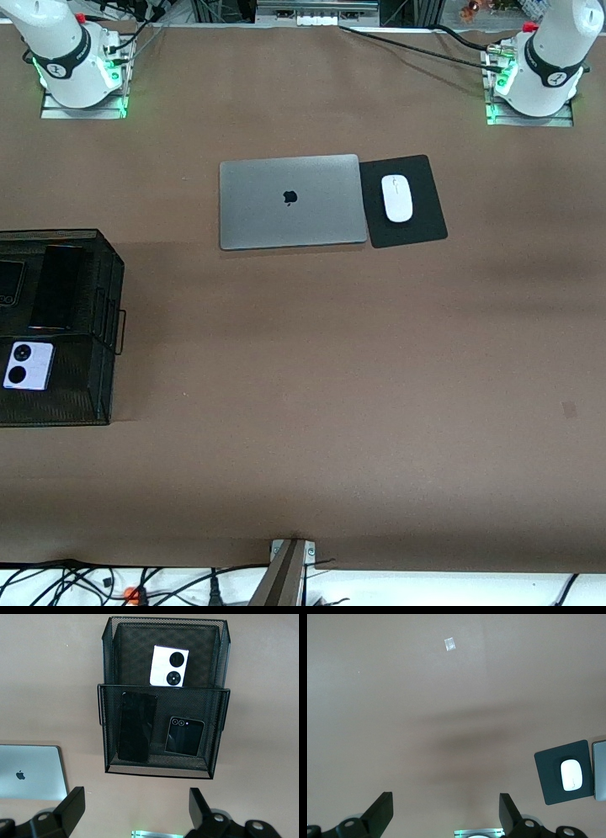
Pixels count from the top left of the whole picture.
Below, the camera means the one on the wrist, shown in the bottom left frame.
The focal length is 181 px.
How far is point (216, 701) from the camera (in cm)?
37.6
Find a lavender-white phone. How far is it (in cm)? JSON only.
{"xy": [169, 666], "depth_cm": 39.3}
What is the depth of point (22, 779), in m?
0.627
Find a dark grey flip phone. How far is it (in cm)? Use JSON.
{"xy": [184, 736], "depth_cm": 38.3}
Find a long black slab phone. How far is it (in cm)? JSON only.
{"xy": [136, 726], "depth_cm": 38.3}
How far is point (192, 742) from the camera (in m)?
0.386
